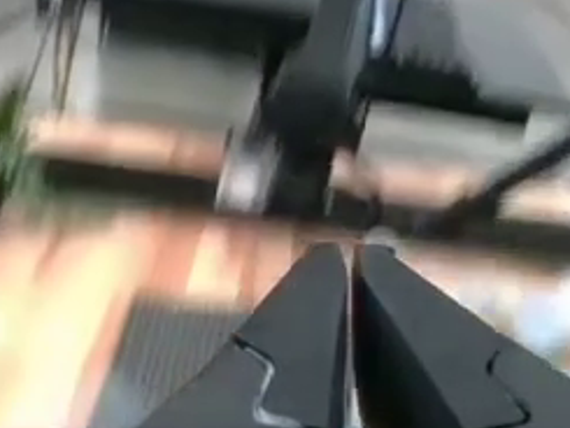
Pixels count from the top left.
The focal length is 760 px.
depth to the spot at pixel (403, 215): 0.761 meters
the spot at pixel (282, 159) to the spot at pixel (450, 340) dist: 0.660 meters
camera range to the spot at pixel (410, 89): 1.003 meters
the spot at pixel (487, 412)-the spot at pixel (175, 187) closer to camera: the spot at pixel (487, 412)
